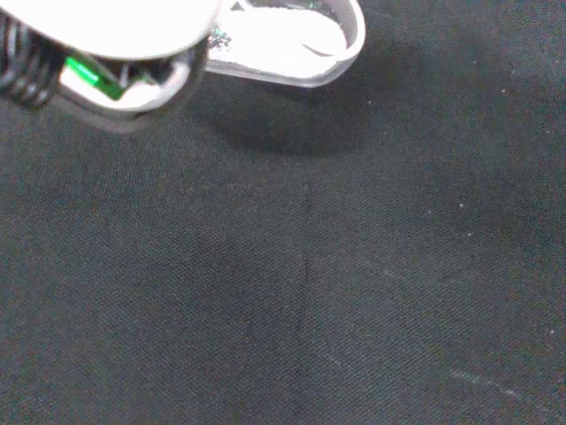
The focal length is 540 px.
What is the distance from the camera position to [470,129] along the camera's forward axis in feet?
0.582

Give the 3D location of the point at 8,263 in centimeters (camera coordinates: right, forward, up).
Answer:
(-6.9, 13.7, -1.3)

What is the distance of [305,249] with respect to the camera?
0.151m

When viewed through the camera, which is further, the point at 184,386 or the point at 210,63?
the point at 210,63

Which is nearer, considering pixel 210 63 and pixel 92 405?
pixel 92 405

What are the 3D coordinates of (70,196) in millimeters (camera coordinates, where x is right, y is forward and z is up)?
(-58, 146, 5)

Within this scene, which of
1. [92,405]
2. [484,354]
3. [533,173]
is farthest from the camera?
[533,173]

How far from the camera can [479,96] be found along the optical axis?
0.602 feet

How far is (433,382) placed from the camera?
142 millimetres

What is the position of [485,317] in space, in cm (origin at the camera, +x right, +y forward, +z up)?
(5.6, 15.2, -2.9)

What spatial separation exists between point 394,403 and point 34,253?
3.91 inches

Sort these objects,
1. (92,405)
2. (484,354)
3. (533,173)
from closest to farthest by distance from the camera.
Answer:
(92,405)
(484,354)
(533,173)

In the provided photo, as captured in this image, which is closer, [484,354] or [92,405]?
[92,405]

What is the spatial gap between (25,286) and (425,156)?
0.120 meters

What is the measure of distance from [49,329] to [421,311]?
96 millimetres

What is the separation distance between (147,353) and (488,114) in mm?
131

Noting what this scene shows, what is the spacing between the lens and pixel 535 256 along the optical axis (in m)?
0.163

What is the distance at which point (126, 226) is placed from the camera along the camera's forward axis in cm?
14.5

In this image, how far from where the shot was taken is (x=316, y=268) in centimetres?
14.9

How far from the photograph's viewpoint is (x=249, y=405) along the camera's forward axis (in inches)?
5.23

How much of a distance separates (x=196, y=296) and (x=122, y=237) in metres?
0.025

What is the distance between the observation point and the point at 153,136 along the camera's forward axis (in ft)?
0.516
